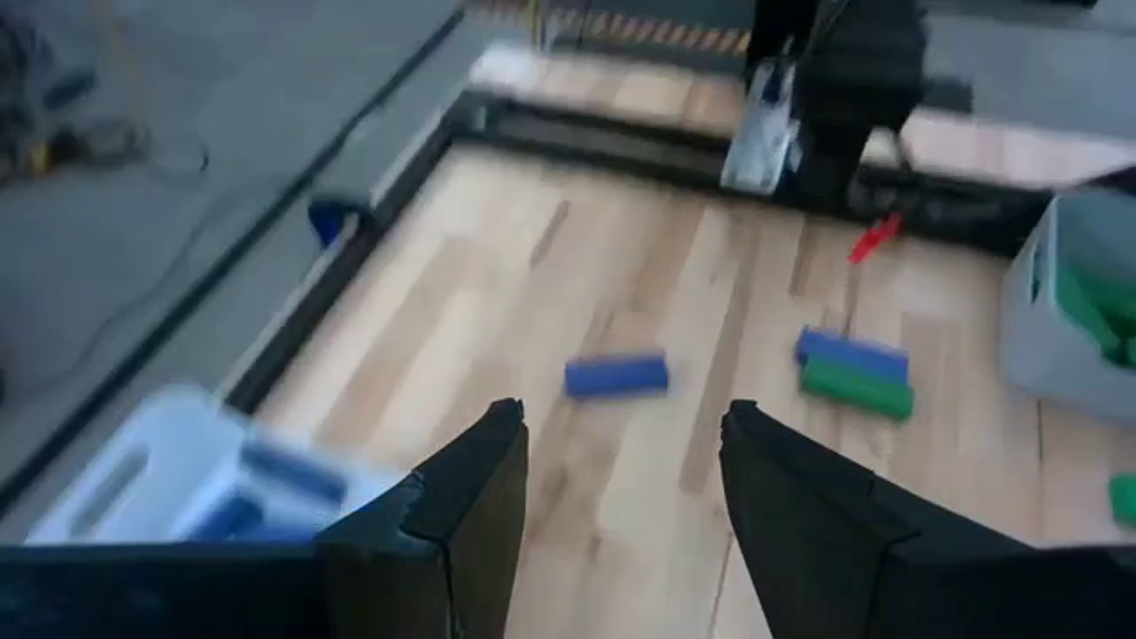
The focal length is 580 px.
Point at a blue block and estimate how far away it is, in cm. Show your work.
Position in the image: (870, 357)
Edge pixels: (798, 344), (908, 364)
Apparent size = √((908 - 798)² + (364 - 344)²) = 112 px
True size ≈ 7.7 cm
Distance = focal length · true size / apparent size = 580 · 7.7 / 112 = 39.9 cm
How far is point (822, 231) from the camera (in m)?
0.506
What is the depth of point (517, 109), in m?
0.612
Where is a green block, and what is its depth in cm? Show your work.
Position in the image: (838, 382)
Edge pixels: (803, 372), (912, 404)
Apparent size = √((912 - 803)² + (404 - 372)²) = 114 px
True size ≈ 7.5 cm
Distance = focal length · true size / apparent size = 580 · 7.5 / 114 = 38.2 cm
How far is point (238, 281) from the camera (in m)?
1.671
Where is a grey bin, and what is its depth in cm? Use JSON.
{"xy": [1055, 364], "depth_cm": 37.9}
